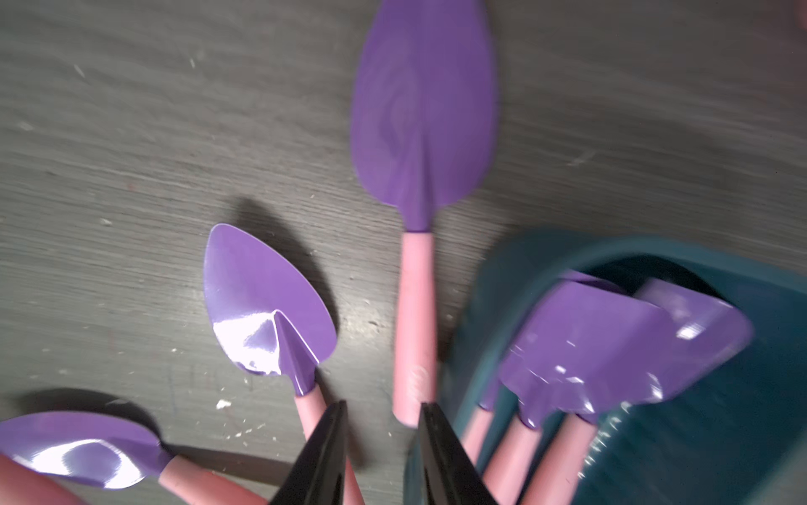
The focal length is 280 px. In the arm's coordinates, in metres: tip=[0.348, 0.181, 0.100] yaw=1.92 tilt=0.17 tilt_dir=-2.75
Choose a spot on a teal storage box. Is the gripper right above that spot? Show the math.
Teal storage box: pixel (699, 447)
Where the gripper would land: (391, 298)
Gap right in the picture ≈ 0.187 m
Gap up in the picture ≈ -0.076 m
Picture right, in the arm's axes = (cos(yaw), sin(yaw)) = (cos(1.92), sin(1.92)) = (-0.342, 0.940)
Picture up, in the arm's axes = (-sin(yaw), cos(yaw)) = (-0.940, -0.342)
Move = gap right * picture right + gap up * picture up = 0.187 * (-0.342, 0.940) + (-0.076) * (-0.940, -0.342) = (0.007, 0.202) m
New position = tip + move = (0.348, 0.181) + (0.007, 0.202) = (0.355, 0.383) m
Length of the move = sqrt(0.007^2 + 0.202^2) = 0.202 m
Lined up (within 0.02 m)? 0.202 >= 0.02, so no
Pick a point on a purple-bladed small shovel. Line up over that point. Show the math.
Purple-bladed small shovel: pixel (270, 318)
Where the gripper would land: (391, 298)
Gap right in the picture ≈ -0.073 m
Gap up in the picture ≈ -0.007 m
Picture right, in the arm's axes = (cos(yaw), sin(yaw)) = (cos(1.92), sin(1.92)) = (-0.342, 0.940)
Picture up, in the arm's axes = (-sin(yaw), cos(yaw)) = (-0.940, -0.342)
Move = gap right * picture right + gap up * picture up = -0.073 * (-0.342, 0.940) + (-0.007) * (-0.940, -0.342) = (0.032, -0.066) m
New position = tip + move = (0.348, 0.181) + (0.032, -0.066) = (0.380, 0.115) m
Length of the move = sqrt(0.032^2 + (-0.066)^2) = 0.073 m
Lined up already (within 0.02 m)? 0.073 >= 0.02, so no
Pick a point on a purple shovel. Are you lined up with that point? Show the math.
Purple shovel: pixel (424, 93)
Where the gripper would land: (391, 298)
Gap right in the picture ≈ 0.015 m
Gap up in the picture ≈ 0.107 m
Picture right, in the arm's axes = (cos(yaw), sin(yaw)) = (cos(1.92), sin(1.92)) = (-0.342, 0.940)
Picture up, in the arm's axes = (-sin(yaw), cos(yaw)) = (-0.940, -0.342)
Move = gap right * picture right + gap up * picture up = 0.015 * (-0.342, 0.940) + 0.107 * (-0.940, -0.342) = (-0.106, -0.022) m
New position = tip + move = (0.348, 0.181) + (-0.106, -0.022) = (0.242, 0.159) m
Length of the move = sqrt((-0.106)^2 + (-0.022)^2) = 0.108 m
Lined up (within 0.02 m)? 0.108 >= 0.02, so no
